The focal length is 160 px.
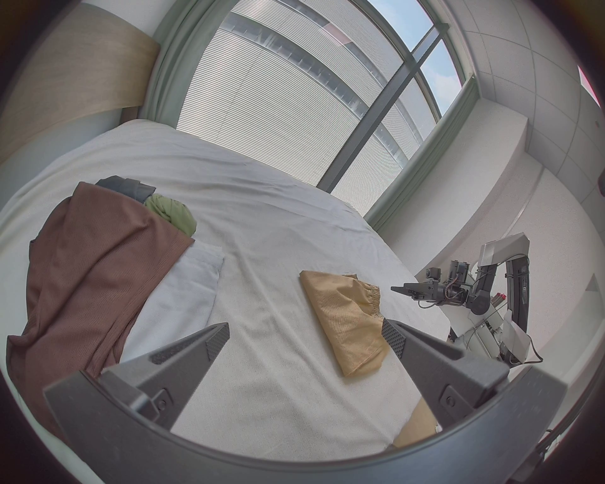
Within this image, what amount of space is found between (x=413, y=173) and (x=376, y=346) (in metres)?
2.02

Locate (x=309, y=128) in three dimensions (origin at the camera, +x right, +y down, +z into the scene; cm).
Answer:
(5.7, -93.7, 116.5)

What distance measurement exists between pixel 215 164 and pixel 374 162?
1505 millimetres

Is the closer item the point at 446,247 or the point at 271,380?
the point at 271,380

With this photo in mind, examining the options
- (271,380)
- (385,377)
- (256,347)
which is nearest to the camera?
(271,380)

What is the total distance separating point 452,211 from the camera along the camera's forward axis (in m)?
1.48

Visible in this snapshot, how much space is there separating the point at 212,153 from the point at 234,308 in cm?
80.1

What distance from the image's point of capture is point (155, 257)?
190mm

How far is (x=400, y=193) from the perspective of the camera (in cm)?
178.1

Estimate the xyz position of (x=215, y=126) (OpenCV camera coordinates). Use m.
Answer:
(-0.600, -0.802, 0.899)

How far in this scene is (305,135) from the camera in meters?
1.20

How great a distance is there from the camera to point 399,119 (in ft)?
4.06

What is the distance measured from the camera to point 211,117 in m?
0.84

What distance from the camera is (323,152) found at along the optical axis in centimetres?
136.1

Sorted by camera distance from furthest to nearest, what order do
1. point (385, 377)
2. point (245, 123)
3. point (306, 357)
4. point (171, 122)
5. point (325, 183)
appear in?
1. point (325, 183)
2. point (245, 123)
3. point (171, 122)
4. point (385, 377)
5. point (306, 357)

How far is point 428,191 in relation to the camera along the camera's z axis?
5.615 feet

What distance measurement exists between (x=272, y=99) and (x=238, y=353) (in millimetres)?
1383

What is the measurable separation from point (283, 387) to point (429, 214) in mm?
2256

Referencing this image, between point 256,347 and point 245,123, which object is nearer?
point 256,347

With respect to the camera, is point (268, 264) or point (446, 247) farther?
point (446, 247)

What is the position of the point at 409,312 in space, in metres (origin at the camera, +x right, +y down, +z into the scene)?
(0.450, 0.293, 0.583)

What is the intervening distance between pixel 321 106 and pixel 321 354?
5.001 feet

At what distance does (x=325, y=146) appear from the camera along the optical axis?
4.365ft
